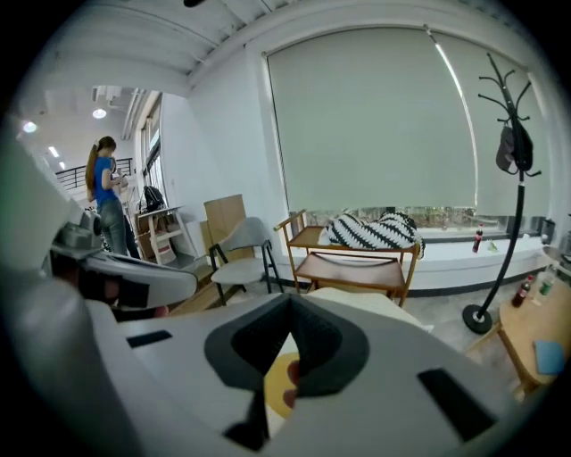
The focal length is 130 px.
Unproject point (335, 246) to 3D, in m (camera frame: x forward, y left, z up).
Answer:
(0.631, -0.220, -0.084)

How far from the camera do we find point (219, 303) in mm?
1144

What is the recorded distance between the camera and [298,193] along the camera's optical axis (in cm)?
122.0

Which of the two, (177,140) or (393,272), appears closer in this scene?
(393,272)

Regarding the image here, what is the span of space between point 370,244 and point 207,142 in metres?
1.833

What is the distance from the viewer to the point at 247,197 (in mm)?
1229

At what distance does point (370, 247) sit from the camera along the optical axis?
0.501m

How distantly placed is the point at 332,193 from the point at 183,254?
234.4cm

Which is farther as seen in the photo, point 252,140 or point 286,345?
point 252,140

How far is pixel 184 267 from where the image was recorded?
1.444m

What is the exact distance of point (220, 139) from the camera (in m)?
1.175

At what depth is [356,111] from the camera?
79.1 centimetres

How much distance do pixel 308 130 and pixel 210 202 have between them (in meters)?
1.278

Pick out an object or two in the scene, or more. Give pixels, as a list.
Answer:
- yellow mat [275, 381]

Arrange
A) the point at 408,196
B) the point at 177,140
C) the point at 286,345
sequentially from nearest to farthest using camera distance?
the point at 286,345
the point at 408,196
the point at 177,140

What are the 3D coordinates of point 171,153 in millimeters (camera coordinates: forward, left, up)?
(1697, 2017, 1309)

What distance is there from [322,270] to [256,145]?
1.123 meters

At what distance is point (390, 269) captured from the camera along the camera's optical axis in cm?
68.4
